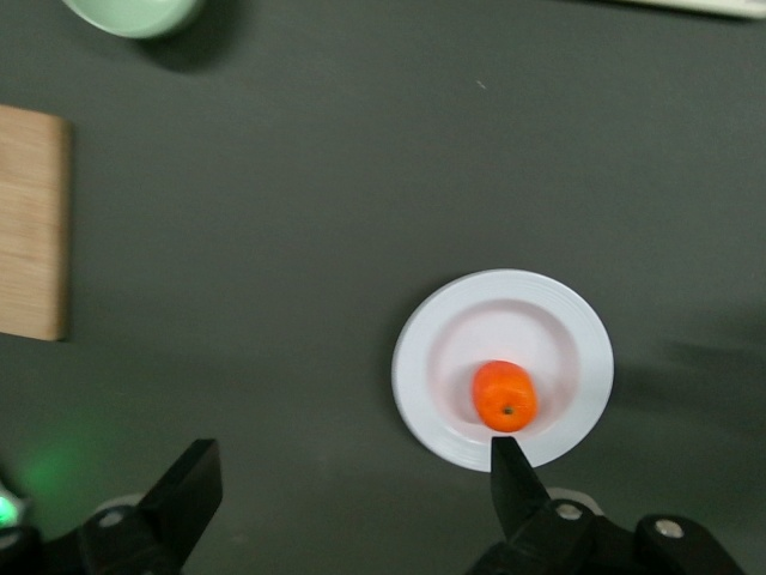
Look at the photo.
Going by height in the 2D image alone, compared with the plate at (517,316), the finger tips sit lower.
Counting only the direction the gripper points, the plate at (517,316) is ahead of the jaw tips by 12.5 in.
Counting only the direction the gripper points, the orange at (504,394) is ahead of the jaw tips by 11.1 in.
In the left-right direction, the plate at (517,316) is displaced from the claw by 5.7 in right.
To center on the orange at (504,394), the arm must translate right.
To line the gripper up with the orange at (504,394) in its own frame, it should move 4.9 in right and 2.4 in down.
